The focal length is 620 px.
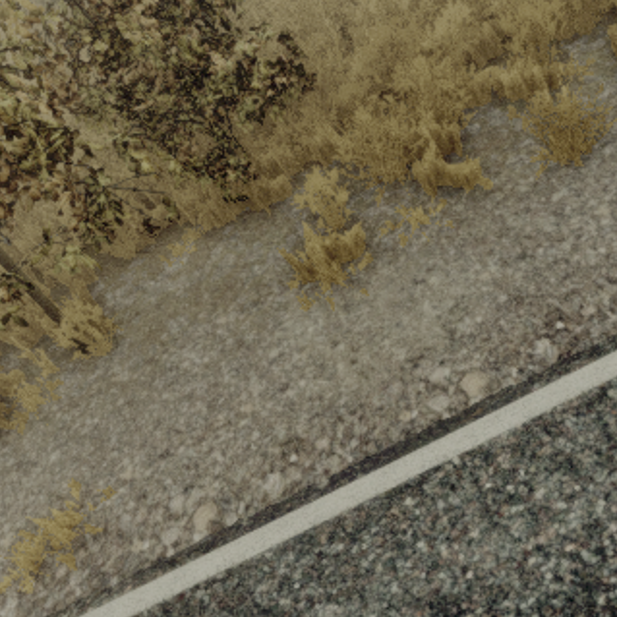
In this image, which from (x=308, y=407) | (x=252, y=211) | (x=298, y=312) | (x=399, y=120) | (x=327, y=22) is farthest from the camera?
(x=327, y=22)

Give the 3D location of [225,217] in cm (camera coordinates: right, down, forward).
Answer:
(-73, -86, 631)

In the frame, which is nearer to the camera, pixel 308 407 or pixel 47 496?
pixel 308 407

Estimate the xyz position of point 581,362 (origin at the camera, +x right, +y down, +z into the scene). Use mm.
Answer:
(1666, 330, 3514)

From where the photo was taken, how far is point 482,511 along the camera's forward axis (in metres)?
3.18

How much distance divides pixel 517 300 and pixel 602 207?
101 cm

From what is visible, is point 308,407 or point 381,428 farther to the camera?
point 308,407

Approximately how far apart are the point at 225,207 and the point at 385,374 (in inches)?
109

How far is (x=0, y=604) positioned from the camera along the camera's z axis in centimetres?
453

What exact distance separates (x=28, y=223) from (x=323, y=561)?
17.7 feet

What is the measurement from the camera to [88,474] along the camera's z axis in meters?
4.96

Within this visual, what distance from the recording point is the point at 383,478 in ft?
11.9

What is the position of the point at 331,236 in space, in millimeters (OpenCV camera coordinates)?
(225, -549, 4947)

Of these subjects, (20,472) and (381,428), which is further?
(20,472)

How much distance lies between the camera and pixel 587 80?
17.4 ft

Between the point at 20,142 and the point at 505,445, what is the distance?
3.54 metres

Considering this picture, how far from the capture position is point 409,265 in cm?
484

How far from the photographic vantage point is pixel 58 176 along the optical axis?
4395 mm

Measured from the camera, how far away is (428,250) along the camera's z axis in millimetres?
4854

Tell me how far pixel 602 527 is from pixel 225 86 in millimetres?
4497

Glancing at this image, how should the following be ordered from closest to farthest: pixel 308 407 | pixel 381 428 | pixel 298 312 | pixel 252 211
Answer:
pixel 381 428
pixel 308 407
pixel 298 312
pixel 252 211

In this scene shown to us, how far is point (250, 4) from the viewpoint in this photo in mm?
8643

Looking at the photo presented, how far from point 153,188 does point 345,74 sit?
254 cm
